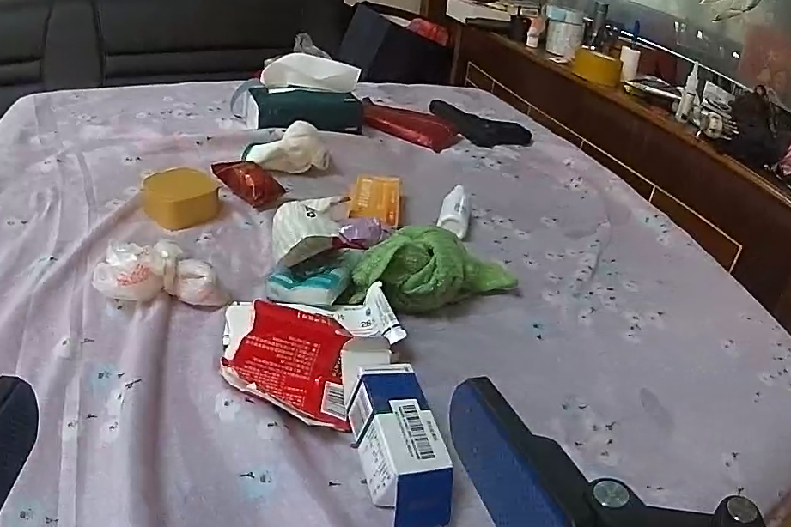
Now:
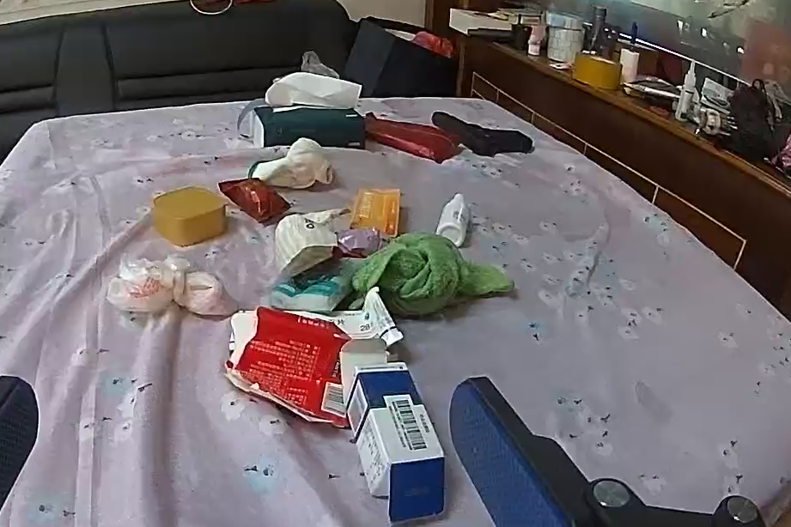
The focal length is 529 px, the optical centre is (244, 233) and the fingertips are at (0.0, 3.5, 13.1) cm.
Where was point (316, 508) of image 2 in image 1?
[318, 520]
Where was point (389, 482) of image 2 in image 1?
[395, 494]
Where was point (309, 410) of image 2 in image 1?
[308, 412]
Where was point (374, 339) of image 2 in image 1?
[377, 337]
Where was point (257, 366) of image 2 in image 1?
[252, 363]
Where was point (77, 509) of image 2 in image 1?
[61, 516]
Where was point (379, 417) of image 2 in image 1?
[385, 423]
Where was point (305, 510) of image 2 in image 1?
[306, 521]
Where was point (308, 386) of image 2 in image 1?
[307, 386]
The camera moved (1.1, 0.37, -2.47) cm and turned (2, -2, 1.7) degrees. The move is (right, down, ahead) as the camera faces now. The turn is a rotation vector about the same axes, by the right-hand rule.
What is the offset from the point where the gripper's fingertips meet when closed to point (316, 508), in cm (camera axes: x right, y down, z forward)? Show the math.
Same point in image 1: (318, 520)
Lens distortion: too large to triangulate
Depth by eye ≈ 25.4 cm
Right of the camera ≈ 3.8 cm
Down from the camera ≈ 14.7 cm
Offset = (right, down, depth) - fingertips = (3.8, 14.7, 25.4) - (0.0, 3.5, 13.1) = (3.8, 11.2, 12.3) cm
Is that point where the fingertips would close? no
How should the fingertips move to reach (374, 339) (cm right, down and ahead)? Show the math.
Same point in image 1: (377, 337)
Lens distortion: small
Without the rotation = (377, 337) rotated by (-2, 2, -1.7) degrees = (401, 353)
Shift in x = 401 - 374 = 27 px
Pixels from centre = 401 - 244 = 157 px
Depth = (focal length * move right - pixels from centre * move ahead) / shift = (529 * 1.1 - 157 * (-2.47)) / 27 = (581.9 - (-387.79)) / 27 = 969.69 / 27 = 35.9 cm
Right of the camera ≈ 9.2 cm
Down from the camera ≈ 7.4 cm
Offset = (right, down, depth) - fingertips = (9.2, 7.4, 35.9) - (0.0, 3.5, 13.1) = (9.2, 3.9, 22.8) cm
Is that point where the fingertips would close? no
